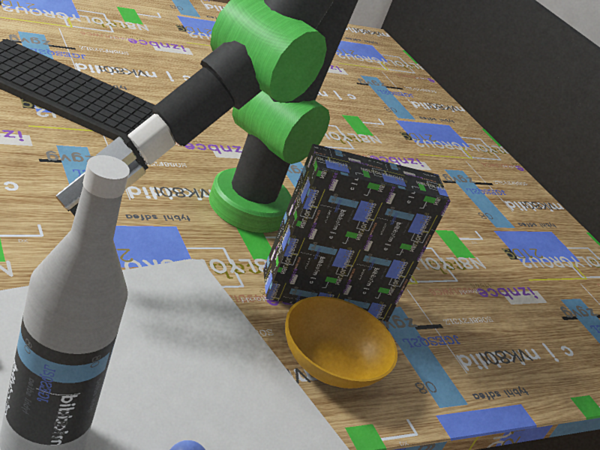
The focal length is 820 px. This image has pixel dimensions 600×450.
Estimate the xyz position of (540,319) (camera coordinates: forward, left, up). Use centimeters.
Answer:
(118.5, -34.8, -13.8)

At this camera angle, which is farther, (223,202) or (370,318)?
(223,202)

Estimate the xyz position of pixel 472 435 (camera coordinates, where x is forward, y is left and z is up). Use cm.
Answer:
(94.0, -19.9, -24.2)

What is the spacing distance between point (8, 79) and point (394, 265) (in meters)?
0.64

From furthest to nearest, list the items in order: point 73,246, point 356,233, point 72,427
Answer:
point 356,233
point 72,427
point 73,246

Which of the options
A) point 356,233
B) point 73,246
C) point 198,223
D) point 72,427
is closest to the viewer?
point 73,246

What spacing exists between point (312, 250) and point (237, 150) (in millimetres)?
368

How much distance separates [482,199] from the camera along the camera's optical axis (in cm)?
144.3

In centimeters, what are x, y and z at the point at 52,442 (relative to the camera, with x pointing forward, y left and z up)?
(69.3, 21.0, -18.5)

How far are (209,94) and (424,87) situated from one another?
1006 mm

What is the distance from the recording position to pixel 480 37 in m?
1.73

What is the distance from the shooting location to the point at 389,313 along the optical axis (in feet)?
3.45

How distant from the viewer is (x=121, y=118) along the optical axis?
48.10 inches

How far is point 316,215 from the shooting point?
3.111ft

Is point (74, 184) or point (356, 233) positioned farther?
point (356, 233)

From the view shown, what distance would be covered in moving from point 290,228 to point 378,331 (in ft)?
0.53

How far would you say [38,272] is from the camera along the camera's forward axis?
62.7 cm

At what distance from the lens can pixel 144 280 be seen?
967 millimetres

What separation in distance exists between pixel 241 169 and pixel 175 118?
24.9cm

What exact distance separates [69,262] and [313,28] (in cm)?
40.8

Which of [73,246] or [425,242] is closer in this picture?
[73,246]

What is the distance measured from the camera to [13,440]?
2.296 ft

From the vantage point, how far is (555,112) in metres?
1.55
